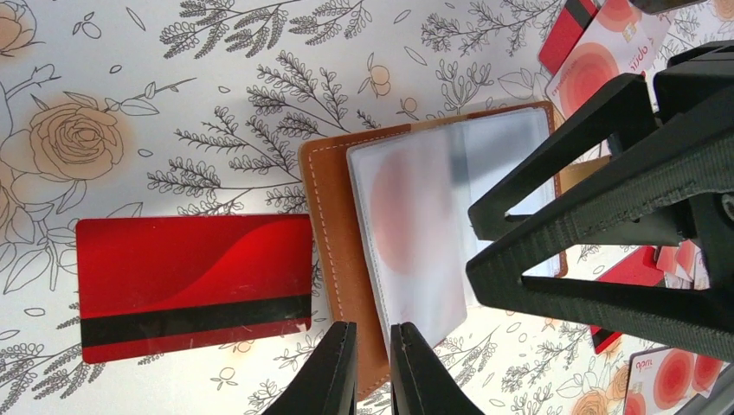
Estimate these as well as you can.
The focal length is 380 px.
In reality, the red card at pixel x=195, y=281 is 2.1 inches wide.
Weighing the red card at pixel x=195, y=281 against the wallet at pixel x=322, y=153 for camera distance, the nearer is the wallet.
